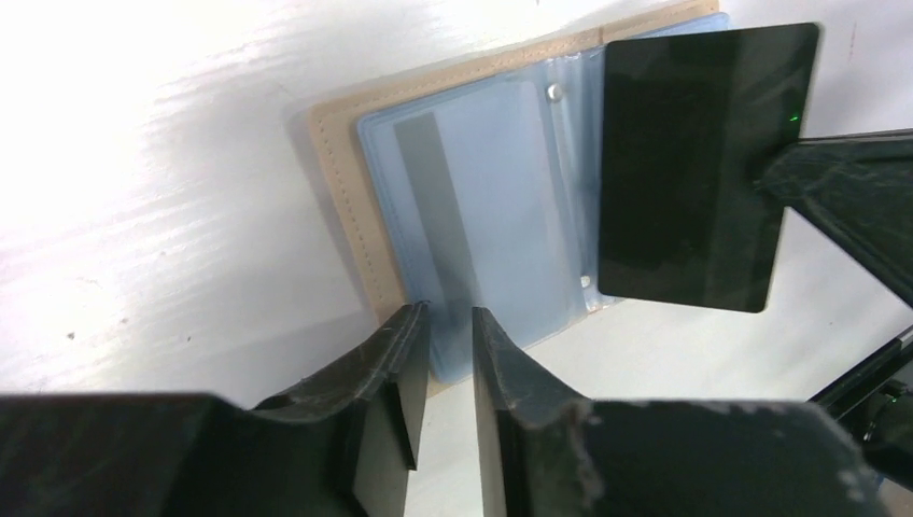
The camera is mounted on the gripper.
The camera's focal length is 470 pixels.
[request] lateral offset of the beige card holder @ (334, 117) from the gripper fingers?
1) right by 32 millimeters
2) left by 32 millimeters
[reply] 2
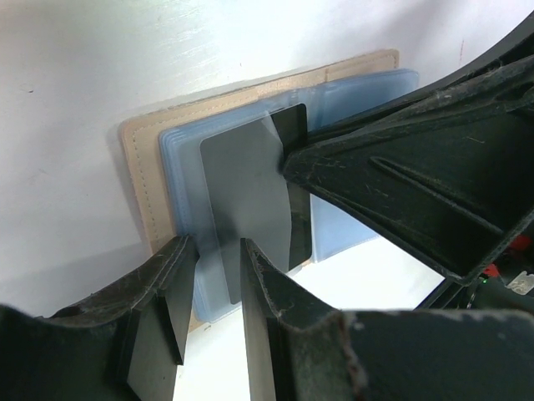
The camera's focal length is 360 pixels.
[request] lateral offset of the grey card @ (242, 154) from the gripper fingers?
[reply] right by 11 millimeters
